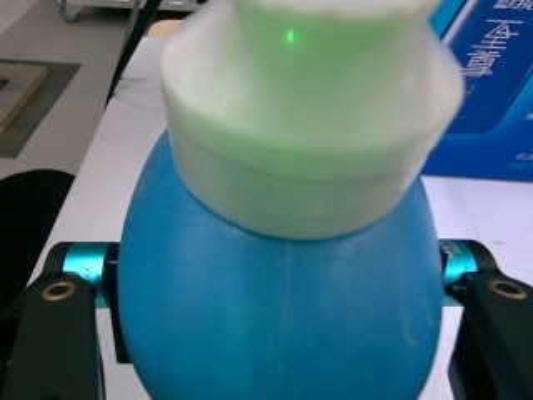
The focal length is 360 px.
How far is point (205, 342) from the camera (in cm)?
6.2
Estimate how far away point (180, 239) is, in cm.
6.6
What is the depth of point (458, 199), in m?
0.269
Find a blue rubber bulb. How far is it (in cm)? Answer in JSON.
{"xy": [265, 317], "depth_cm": 6.0}
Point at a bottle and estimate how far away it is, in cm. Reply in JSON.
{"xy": [280, 280], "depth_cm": 6.1}
